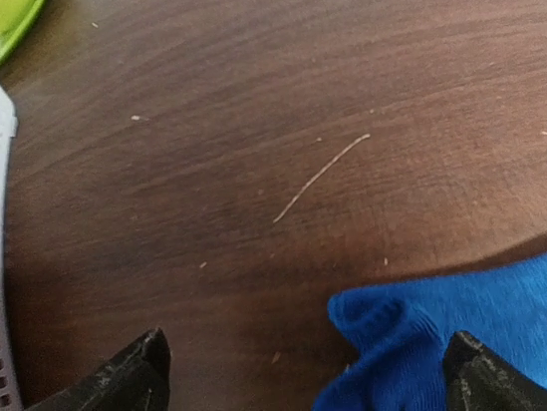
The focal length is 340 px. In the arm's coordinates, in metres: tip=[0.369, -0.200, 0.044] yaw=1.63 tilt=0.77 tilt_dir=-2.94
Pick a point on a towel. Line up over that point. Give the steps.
Towel: pixel (541, 310)
Going straight down, the gripper lands at: (317, 342)
Error right in the picture ≈ 0.086 m
Error up in the picture ≈ 0.007 m
Picture right, in the arm's axes = (cos(yaw), sin(yaw)) = (cos(1.63), sin(1.63)) = (-0.059, 0.998)
Picture up, in the arm's axes = (-sin(yaw), cos(yaw)) = (-0.998, -0.059)
Move = error right × picture right + error up × picture up = 0.086 × (-0.059, 0.998) + 0.007 × (-0.998, -0.059) = (-0.012, 0.085) m
New position = tip + move = (0.369, -0.200) + (-0.012, 0.085) = (0.357, -0.115) m
Distance to move = √((-0.012)² + 0.085²) = 0.086 m
Lined up before the move (within 0.02 m)? 0.086 ≥ 0.02, so no
